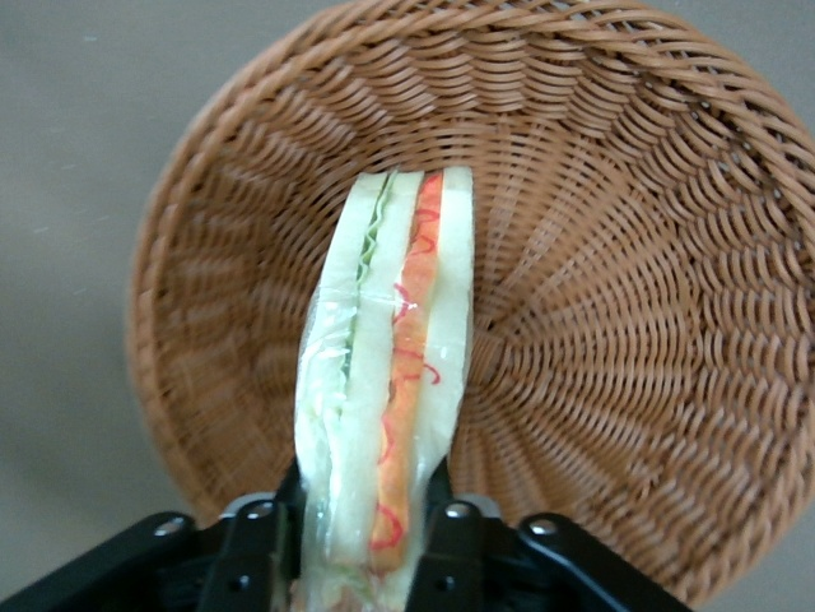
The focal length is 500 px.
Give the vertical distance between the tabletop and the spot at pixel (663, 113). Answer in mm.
43 mm.
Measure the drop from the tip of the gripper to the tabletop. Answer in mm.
101 mm.
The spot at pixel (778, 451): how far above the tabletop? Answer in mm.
51 mm.
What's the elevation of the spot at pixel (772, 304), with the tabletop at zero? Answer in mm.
40 mm.
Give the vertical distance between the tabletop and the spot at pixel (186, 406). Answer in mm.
45 mm.
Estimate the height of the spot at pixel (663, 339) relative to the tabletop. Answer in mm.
17 mm.
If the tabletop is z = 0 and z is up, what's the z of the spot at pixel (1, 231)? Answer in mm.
0 mm.
